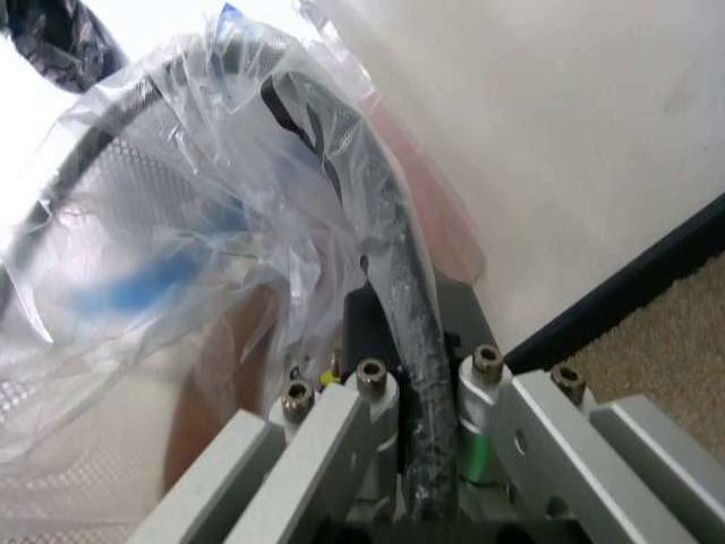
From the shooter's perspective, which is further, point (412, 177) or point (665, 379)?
point (665, 379)

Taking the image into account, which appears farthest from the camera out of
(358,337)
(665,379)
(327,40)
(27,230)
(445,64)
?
(665,379)

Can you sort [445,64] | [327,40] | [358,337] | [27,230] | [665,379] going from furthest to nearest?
[665,379], [445,64], [327,40], [27,230], [358,337]

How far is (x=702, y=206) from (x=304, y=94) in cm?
42.9

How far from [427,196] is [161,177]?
194mm

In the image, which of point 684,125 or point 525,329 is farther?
point 525,329

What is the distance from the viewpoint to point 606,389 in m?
0.400

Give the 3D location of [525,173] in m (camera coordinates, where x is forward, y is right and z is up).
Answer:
(0.345, 0.158, 0.072)

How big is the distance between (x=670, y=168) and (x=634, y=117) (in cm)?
5.9

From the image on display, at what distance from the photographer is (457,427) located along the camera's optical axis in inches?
3.80

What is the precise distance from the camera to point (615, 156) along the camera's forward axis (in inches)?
13.20

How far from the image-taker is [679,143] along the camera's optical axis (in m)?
0.328

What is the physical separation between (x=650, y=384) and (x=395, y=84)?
345 millimetres

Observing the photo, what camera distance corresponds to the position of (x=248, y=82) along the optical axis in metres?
0.126

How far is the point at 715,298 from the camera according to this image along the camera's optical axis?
360 millimetres

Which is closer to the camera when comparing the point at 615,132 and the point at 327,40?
the point at 327,40

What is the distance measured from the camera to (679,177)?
34.1 cm

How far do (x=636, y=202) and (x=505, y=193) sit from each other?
12.9cm

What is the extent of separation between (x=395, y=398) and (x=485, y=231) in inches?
12.29

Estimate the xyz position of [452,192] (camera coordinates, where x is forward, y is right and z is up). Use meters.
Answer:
(0.300, 0.077, 0.051)

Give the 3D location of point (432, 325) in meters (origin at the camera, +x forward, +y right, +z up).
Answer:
(0.097, 0.019, -0.010)

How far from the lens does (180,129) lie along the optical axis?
151 mm

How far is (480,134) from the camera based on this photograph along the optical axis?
1.083 ft
